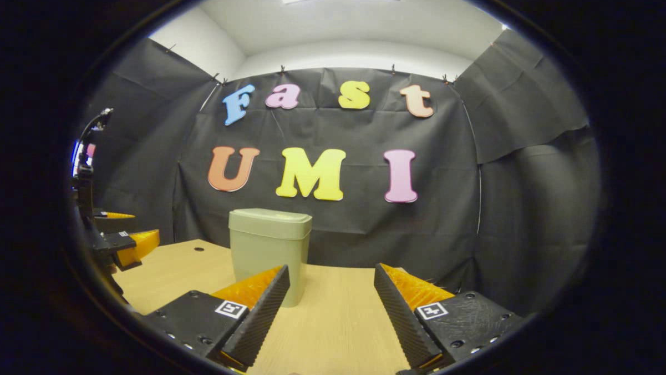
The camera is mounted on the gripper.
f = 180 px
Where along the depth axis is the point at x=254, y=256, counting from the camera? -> 0.379m.
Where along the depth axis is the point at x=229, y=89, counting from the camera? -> 1.043m.
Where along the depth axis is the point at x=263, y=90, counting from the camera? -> 1.049m.
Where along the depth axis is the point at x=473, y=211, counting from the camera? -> 0.710m.
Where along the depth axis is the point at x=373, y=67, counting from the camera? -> 0.968m.
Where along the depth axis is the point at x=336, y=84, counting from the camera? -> 0.984m.
